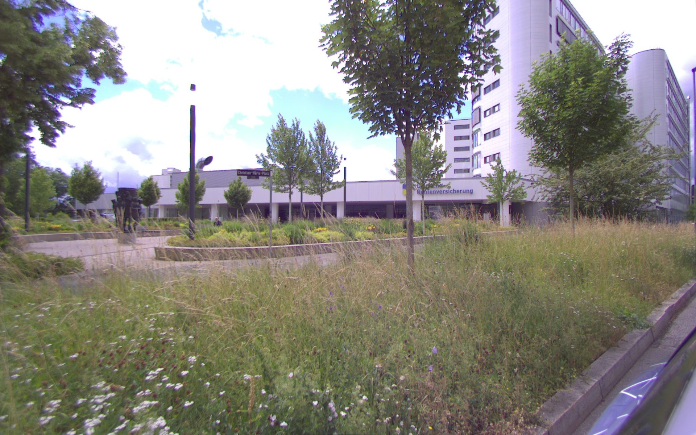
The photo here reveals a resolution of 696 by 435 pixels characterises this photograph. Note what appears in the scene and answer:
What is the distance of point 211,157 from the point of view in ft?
217

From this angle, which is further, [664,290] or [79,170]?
[79,170]

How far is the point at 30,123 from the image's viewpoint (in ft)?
36.8

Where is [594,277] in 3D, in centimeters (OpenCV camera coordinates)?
(452, 111, 648)

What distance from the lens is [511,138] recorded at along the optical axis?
46724 mm

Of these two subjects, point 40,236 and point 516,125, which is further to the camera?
point 40,236

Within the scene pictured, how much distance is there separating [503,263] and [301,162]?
14198mm

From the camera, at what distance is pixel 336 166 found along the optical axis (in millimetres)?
23276

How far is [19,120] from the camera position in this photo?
11022 mm

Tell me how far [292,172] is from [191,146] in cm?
757

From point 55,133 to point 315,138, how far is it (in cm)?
1410

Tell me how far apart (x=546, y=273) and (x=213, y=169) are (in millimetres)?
63010

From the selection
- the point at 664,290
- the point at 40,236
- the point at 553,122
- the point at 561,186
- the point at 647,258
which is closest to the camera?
the point at 664,290

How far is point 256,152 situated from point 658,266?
57.4ft

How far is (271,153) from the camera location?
68.7 feet

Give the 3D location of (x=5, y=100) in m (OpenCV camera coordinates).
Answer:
(-8.52, -2.75, 9.07)

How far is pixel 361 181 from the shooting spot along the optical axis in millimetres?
45010

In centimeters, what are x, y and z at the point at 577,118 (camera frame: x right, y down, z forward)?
(685, -267, 1053)

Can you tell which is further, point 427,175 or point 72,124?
point 427,175

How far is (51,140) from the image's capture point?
1128 centimetres

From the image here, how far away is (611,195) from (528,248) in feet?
43.7

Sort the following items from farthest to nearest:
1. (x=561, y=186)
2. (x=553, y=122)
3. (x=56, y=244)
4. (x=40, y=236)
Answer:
1. (x=40, y=236)
2. (x=56, y=244)
3. (x=561, y=186)
4. (x=553, y=122)

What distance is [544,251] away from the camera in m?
7.35
